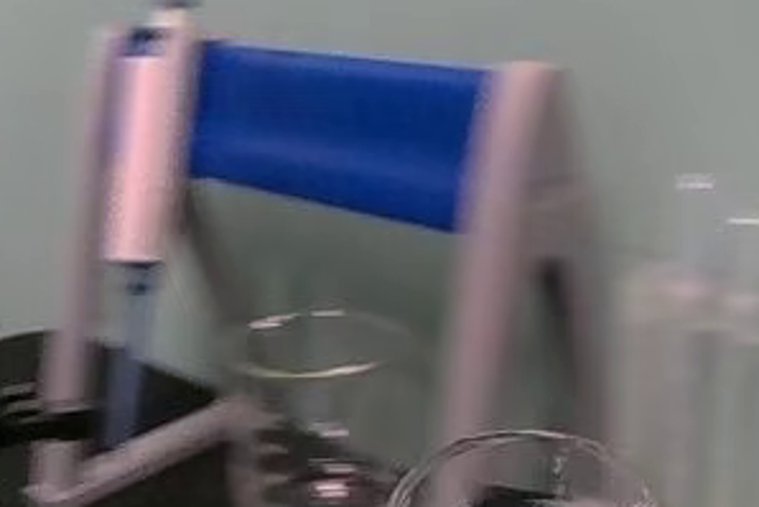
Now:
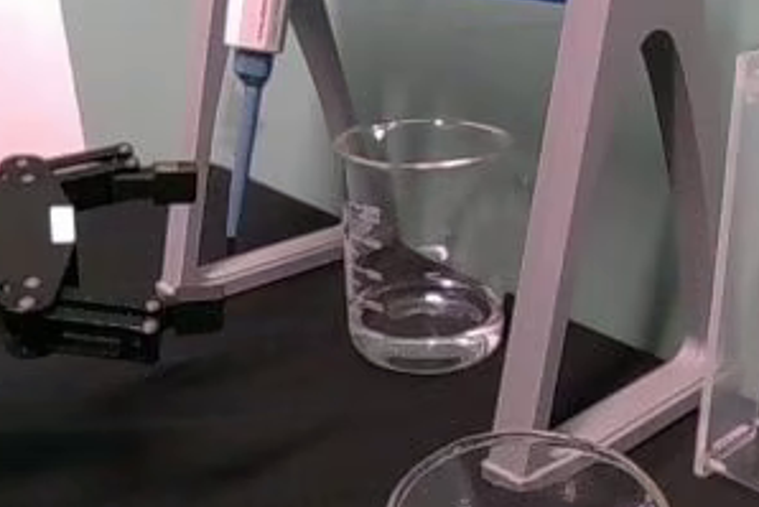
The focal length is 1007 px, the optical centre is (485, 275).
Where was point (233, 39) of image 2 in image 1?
[116, 248]
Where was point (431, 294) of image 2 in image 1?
[329, 482]
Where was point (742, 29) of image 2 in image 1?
[619, 235]
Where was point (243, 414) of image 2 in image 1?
out of view
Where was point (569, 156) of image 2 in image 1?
[476, 383]
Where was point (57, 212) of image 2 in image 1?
out of view
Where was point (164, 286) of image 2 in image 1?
[41, 491]
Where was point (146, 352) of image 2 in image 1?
out of view
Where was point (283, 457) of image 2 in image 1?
out of view
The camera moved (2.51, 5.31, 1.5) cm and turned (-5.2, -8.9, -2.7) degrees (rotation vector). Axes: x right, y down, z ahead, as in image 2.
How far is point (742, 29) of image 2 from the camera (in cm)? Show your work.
Match in image 1: (619, 235)
Lens distortion: small
With the camera's turn undone = (619, 235) rotated by (5.2, 8.9, 2.7) degrees = (789, 150)
Disparity in y = 150 - 29 = 121 px
Pixels from centre = 150 - 275 = -125 px
Depth = (focal length · move down - pixels from centre · move ahead) / disparity = (1007 · 5.31 - (-125) · 1.5) / 121 = (5347.17 - (-187.5)) / 121 = 5534.67 / 121 = 45.7 cm
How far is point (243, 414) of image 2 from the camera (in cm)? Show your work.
Match in image 1: out of view, so can't triangulate
Depth ≈ 49.0 cm
